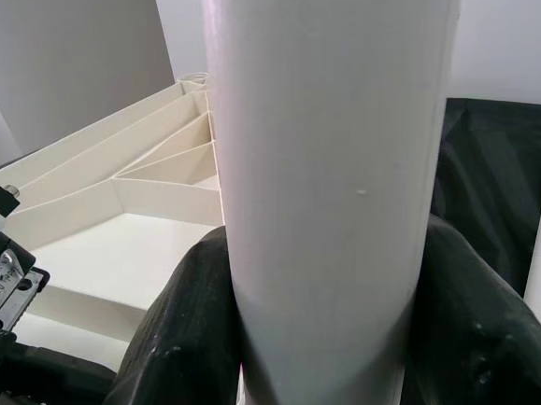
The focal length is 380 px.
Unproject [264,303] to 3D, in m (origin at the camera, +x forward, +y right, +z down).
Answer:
(0.061, -0.001, 0.016)

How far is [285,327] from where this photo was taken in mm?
61

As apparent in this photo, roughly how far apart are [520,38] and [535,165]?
148 millimetres

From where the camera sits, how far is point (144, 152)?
0.396 metres

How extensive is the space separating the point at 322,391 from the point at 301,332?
0.044ft

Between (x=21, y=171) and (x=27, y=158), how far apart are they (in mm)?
16

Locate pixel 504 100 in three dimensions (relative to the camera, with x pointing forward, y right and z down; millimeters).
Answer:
(415, 263, -115)

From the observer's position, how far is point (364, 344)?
0.062 metres

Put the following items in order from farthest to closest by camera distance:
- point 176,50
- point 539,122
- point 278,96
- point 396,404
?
point 176,50 → point 539,122 → point 396,404 → point 278,96

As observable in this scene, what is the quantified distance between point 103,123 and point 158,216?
16.6cm

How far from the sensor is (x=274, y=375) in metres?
0.067

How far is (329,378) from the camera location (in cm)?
6.4

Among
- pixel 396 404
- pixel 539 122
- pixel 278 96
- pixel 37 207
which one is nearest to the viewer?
pixel 278 96

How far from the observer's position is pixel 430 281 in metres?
0.063

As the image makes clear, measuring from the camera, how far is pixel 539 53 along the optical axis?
38.1cm

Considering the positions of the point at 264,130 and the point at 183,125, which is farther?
the point at 183,125

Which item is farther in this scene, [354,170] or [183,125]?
[183,125]

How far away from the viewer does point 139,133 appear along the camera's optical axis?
0.401 m

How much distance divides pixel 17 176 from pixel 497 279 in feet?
1.150

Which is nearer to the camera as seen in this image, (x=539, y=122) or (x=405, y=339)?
(x=405, y=339)

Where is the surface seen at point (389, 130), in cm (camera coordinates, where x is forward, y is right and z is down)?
(5.3, 1.7, -1.0)

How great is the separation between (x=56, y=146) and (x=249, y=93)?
35.4 cm

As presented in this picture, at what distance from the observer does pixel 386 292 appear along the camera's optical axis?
6.0 cm
